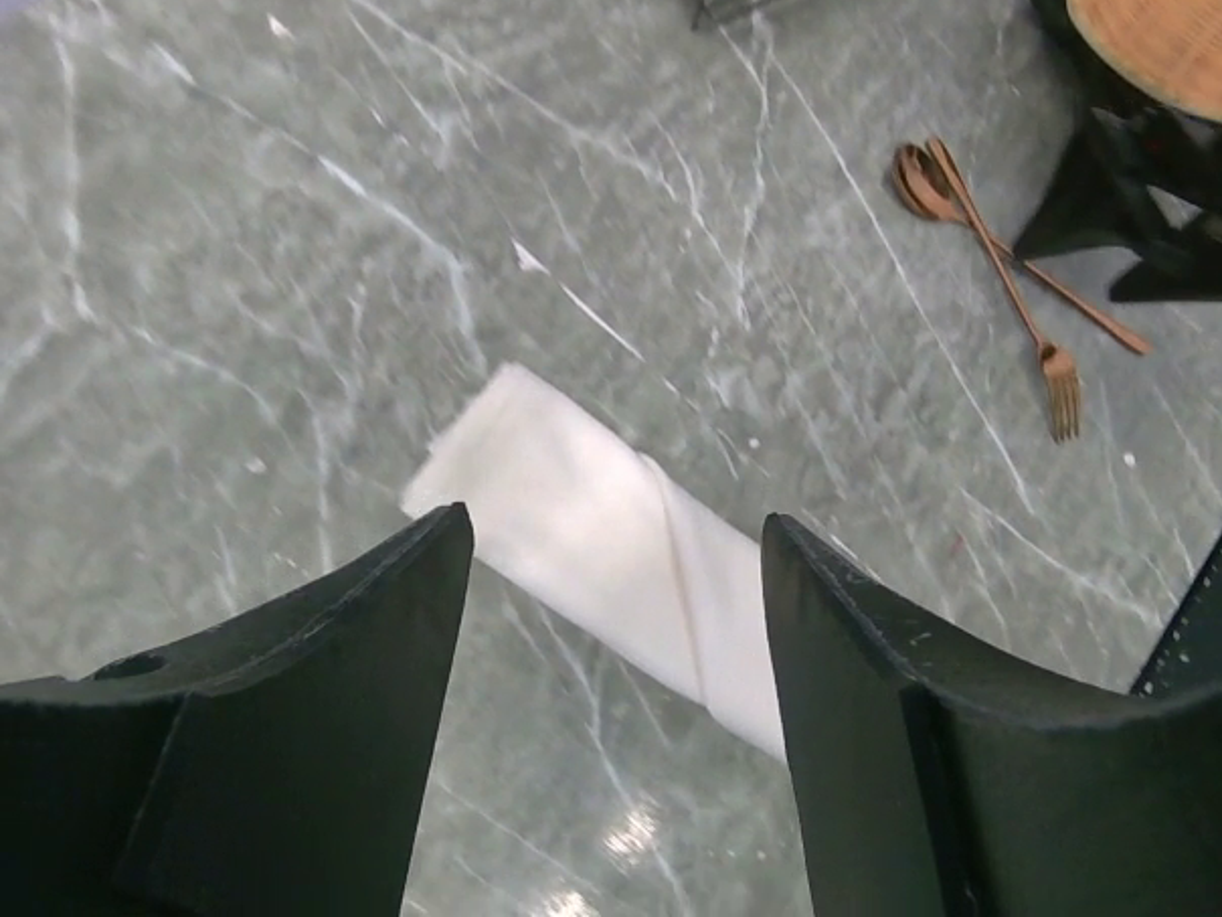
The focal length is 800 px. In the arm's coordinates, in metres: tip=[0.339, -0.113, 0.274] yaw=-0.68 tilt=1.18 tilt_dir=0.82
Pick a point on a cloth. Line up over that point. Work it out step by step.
Cloth: at (577, 517)
Going straight down, the gripper lands at: (542, 621)
Error right in the image ≈ 0.014 m
Error up in the image ≈ 0.050 m
Image right, in the arm's axes = (cos(yaw), sin(yaw)) = (cos(-0.68), sin(-0.68)) = (0.778, -0.629)
Image up, in the arm's axes = (-sin(yaw), cos(yaw)) = (0.629, 0.778)
Move = error right × image right + error up × image up = 0.014 × (0.778, -0.629) + 0.050 × (0.629, 0.778) = (0.042, 0.030) m
Target = tip + move = (0.339, -0.113) + (0.042, 0.030) = (0.381, -0.083) m
Length of the move = √(0.042² + 0.030²) = 0.052 m
Lined up already (within 0.02 m)? 0.052 ≥ 0.02, so no
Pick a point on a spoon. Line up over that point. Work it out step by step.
Spoon: at (923, 189)
Going straight down, the gripper lands at: (542, 621)
Error right in the image ≈ 0.221 m
Error up in the image ≈ 0.267 m
Image right, in the arm's axes = (cos(yaw), sin(yaw)) = (cos(-0.68), sin(-0.68)) = (0.778, -0.629)
Image up, in the arm's axes = (-sin(yaw), cos(yaw)) = (0.629, 0.778)
Move = error right × image right + error up × image up = 0.221 × (0.778, -0.629) + 0.267 × (0.629, 0.778) = (0.340, 0.069) m
Target = tip + move = (0.339, -0.113) + (0.340, 0.069) = (0.679, -0.044) m
Length of the move = √(0.340² + 0.069²) = 0.347 m
Lined up already (within 0.02 m)? 0.347 ≥ 0.02, so no
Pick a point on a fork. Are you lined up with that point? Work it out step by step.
Fork: at (1059, 369)
Going straight down, the gripper lands at: (542, 621)
Error right in the image ≈ 0.302 m
Error up in the image ≈ 0.156 m
Image right, in the arm's axes = (cos(yaw), sin(yaw)) = (cos(-0.68), sin(-0.68)) = (0.778, -0.629)
Image up, in the arm's axes = (-sin(yaw), cos(yaw)) = (0.629, 0.778)
Move = error right × image right + error up × image up = 0.302 × (0.778, -0.629) + 0.156 × (0.629, 0.778) = (0.333, -0.069) m
Target = tip + move = (0.339, -0.113) + (0.333, -0.069) = (0.672, -0.182) m
Length of the move = √(0.333² + (-0.069)²) = 0.340 m
Lined up (within 0.02 m)? 0.340 ≥ 0.02, so no
